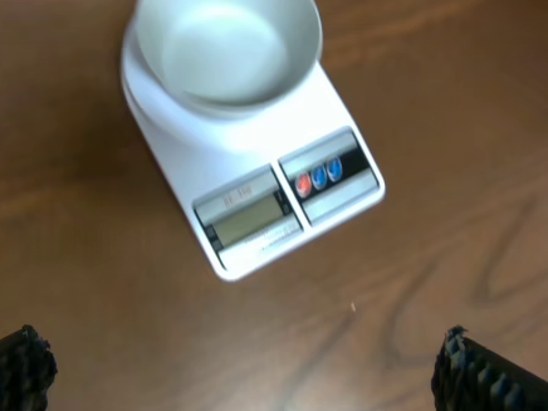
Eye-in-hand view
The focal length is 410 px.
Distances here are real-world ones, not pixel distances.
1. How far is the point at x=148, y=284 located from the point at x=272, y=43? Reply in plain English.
Around 20.2 cm.
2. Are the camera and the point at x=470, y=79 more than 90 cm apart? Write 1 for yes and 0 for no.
0
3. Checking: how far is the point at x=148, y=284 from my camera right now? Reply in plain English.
Somewhere near 29.3 cm.
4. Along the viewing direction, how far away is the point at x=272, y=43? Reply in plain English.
31.0 cm or so.
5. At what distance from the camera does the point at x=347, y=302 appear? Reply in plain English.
The depth is 31.9 cm.
